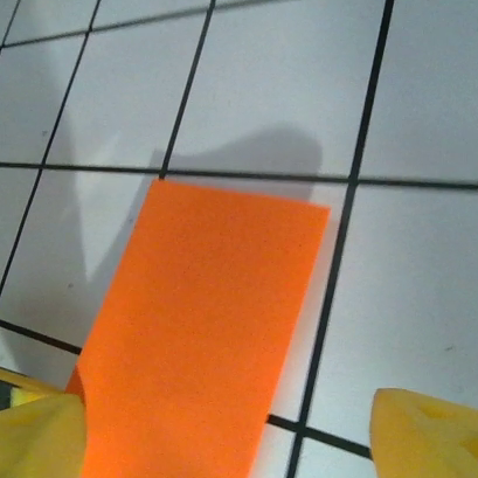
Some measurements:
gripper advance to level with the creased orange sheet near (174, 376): 88 mm
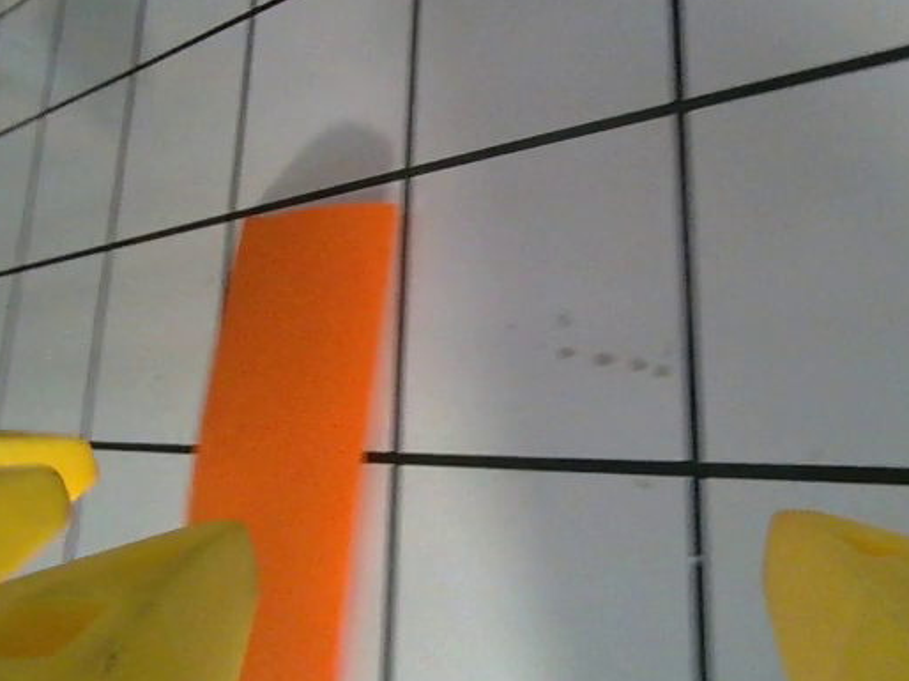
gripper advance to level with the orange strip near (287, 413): 147 mm
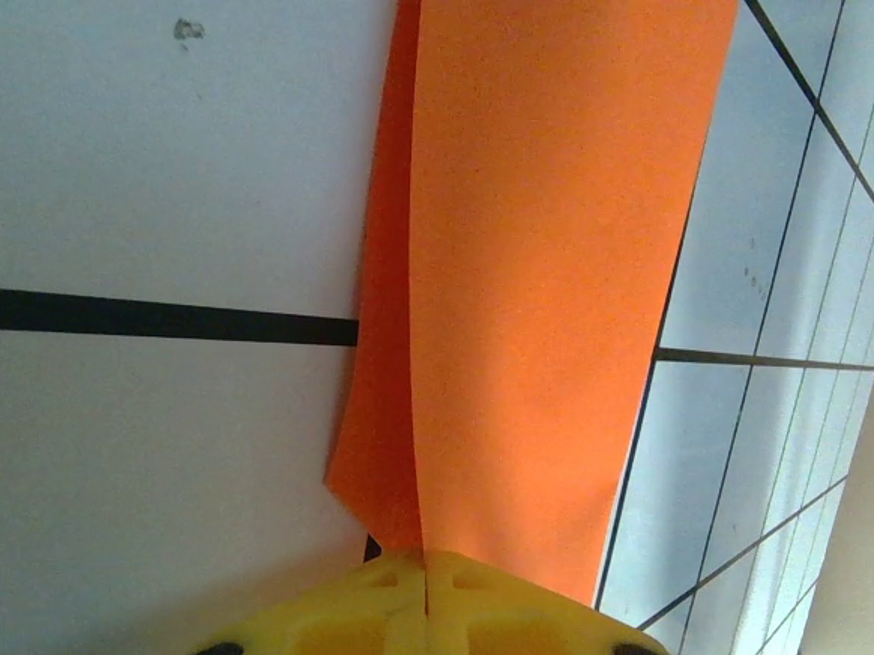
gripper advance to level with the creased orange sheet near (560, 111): 44 mm
